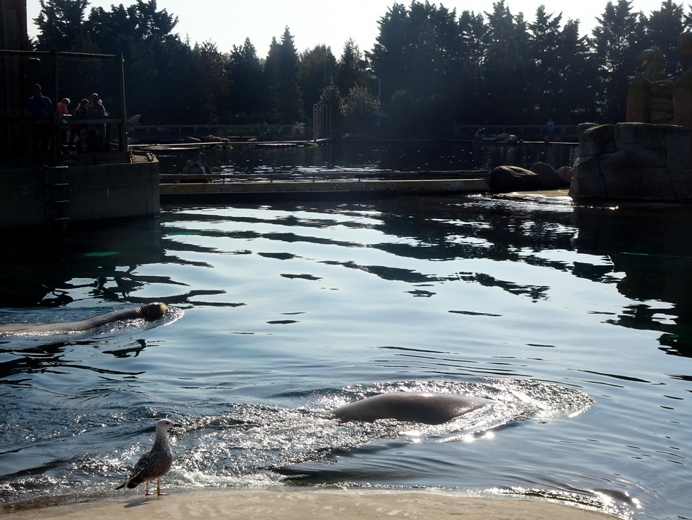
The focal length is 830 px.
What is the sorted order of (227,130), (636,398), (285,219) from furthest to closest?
(227,130)
(285,219)
(636,398)

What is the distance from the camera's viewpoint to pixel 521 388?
29.0 ft

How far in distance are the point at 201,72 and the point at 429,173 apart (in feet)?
161

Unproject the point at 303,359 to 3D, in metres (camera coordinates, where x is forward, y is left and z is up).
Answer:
(9.90, 0.50, -1.19)

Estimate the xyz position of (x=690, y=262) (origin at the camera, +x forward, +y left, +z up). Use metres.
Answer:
(15.89, -6.58, -0.04)

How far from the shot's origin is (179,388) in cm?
888

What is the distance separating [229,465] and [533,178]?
23775mm

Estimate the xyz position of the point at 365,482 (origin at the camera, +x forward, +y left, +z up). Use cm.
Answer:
(672, -16, -180)

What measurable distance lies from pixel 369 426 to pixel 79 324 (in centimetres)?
505

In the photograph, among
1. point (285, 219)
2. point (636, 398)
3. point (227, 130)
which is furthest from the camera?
point (227, 130)

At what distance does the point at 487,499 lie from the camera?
6228 millimetres

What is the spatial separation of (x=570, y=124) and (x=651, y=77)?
53582 millimetres

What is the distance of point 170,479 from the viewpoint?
6.70 m

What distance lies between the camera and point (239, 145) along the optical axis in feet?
210

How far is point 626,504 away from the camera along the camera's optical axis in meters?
6.26

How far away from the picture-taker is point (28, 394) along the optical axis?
8661mm

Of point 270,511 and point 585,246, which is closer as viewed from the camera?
point 270,511

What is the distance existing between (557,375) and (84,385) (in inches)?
204

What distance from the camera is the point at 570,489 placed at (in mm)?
6538

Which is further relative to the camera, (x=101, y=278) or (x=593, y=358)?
(x=101, y=278)

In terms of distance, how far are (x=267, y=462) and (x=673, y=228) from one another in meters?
15.3

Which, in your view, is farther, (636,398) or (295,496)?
(636,398)

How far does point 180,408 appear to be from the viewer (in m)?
8.20
